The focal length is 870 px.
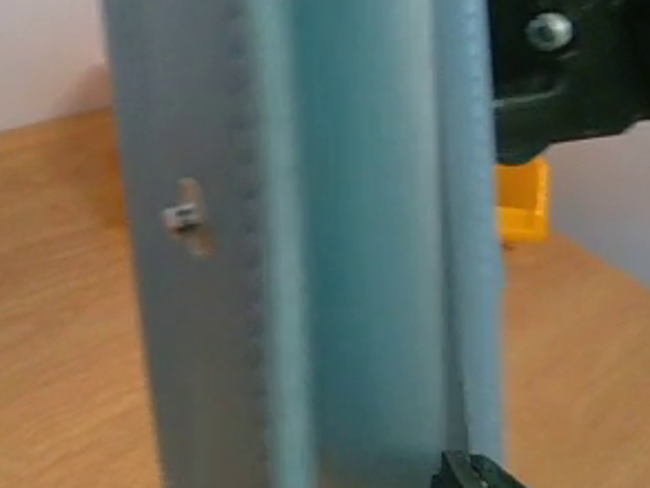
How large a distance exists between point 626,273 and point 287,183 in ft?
2.583

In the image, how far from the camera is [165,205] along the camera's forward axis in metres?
0.122

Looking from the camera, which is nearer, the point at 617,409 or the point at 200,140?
the point at 200,140

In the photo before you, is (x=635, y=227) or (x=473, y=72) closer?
(x=473, y=72)

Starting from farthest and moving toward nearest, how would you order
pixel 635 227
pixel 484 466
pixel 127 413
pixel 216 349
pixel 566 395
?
pixel 635 227
pixel 566 395
pixel 127 413
pixel 216 349
pixel 484 466

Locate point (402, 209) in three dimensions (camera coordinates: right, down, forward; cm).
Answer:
(0.8, -0.4, 10.1)

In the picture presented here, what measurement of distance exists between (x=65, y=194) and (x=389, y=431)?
615mm

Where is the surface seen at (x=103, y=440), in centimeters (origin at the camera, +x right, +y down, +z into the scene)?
(-12.9, 11.5, 50.0)

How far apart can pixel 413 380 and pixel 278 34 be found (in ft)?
0.142

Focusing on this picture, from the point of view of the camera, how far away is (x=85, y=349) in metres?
0.552

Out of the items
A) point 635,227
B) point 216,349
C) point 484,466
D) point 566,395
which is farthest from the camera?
point 635,227

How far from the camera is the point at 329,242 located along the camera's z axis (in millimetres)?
106

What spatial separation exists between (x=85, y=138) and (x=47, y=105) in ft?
0.154

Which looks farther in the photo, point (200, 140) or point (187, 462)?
point (187, 462)

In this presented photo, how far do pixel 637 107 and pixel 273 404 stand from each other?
0.106 m

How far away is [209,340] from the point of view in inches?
4.61

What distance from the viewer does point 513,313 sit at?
73.0 centimetres

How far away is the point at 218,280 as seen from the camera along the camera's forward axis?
111 millimetres

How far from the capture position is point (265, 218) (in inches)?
3.82

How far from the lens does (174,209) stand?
0.391 ft

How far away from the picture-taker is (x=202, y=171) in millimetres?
109

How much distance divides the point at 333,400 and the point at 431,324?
17mm

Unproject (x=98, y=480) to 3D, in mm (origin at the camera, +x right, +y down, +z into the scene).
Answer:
(-126, 132, 477)
